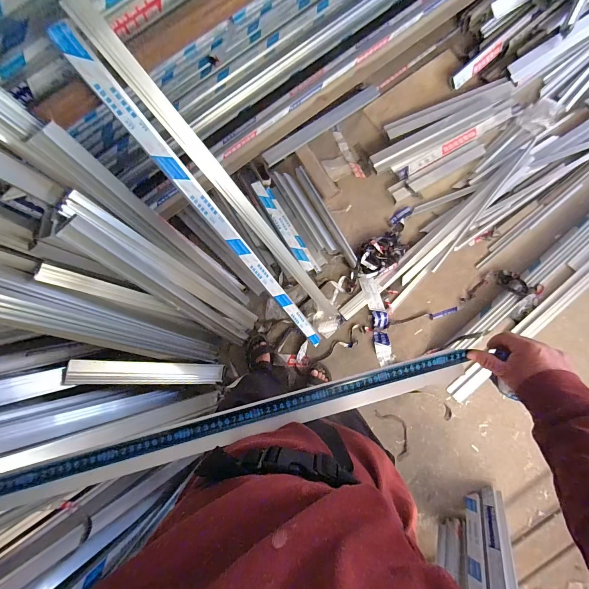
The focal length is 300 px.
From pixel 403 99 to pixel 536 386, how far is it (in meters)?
1.440

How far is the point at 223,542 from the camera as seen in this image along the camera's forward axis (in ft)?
0.787

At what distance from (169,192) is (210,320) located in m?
0.593

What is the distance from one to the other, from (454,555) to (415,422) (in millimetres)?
418

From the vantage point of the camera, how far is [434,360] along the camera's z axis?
464mm

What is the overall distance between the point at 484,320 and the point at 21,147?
4.898 ft

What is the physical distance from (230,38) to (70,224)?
124.0cm

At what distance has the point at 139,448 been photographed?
40.5 cm

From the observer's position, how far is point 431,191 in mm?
1298

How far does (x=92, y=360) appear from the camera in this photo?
1.044 metres

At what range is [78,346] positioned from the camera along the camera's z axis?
40.95 inches

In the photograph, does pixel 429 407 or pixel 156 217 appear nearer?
pixel 156 217

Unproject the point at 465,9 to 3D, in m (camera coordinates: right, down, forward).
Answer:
(0.761, -1.272, 1.319)

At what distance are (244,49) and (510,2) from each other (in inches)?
47.09

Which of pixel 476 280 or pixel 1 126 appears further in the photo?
pixel 476 280

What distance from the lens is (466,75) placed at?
4.364 feet

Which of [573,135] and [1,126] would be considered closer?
[1,126]

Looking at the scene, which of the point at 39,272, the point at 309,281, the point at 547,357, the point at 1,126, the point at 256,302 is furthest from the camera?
the point at 256,302

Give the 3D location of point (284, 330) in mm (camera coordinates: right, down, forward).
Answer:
(-42, 151, 1258)

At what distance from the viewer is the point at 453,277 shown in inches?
48.80

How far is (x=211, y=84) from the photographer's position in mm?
1373

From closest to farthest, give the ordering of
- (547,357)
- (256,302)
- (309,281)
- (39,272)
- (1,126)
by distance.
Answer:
1. (547,357)
2. (1,126)
3. (39,272)
4. (309,281)
5. (256,302)

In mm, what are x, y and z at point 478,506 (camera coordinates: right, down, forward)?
(668, 768, 1072)
